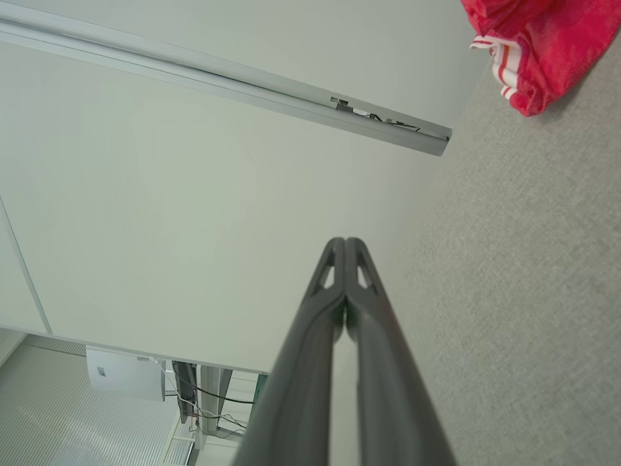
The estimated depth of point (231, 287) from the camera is 98 cm.
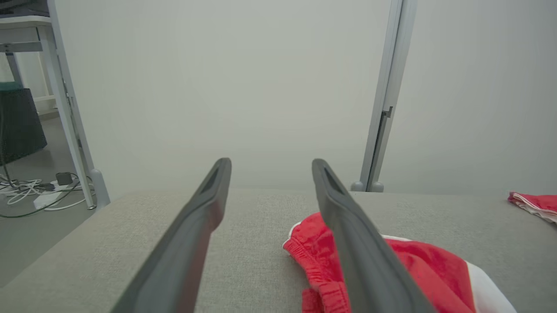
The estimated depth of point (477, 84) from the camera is 61 cm.
